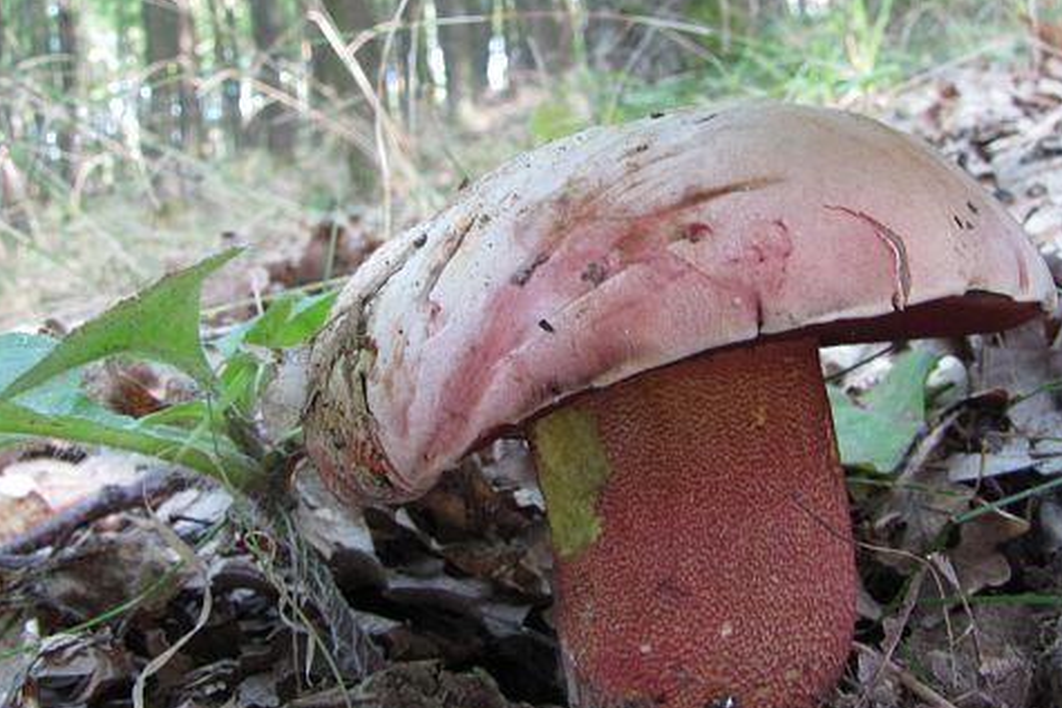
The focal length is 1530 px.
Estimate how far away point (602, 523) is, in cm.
32.7
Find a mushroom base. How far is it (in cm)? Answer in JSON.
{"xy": [700, 543], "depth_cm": 31.8}
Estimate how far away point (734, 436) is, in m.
0.317
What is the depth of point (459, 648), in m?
0.389
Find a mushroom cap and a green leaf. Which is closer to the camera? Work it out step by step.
Mushroom cap: pixel (647, 275), depth ~ 27.2 cm
Green leaf: pixel (141, 331), depth ~ 33.0 cm
Comparison: 27.2 < 33.0
Closer to the camera: mushroom cap
